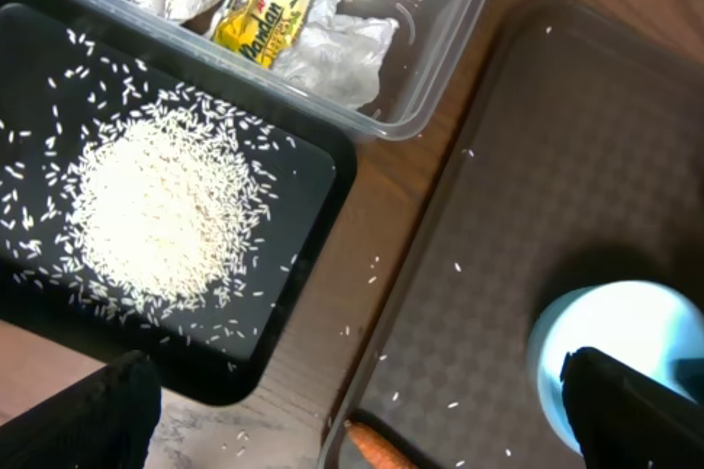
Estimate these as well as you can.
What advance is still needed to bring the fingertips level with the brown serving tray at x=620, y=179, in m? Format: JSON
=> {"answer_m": 0.267}
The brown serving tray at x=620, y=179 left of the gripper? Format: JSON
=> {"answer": false}
